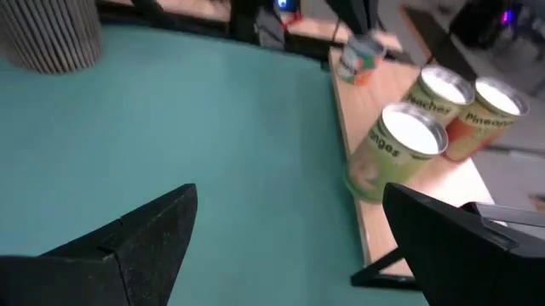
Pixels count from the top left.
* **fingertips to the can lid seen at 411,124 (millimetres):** 218
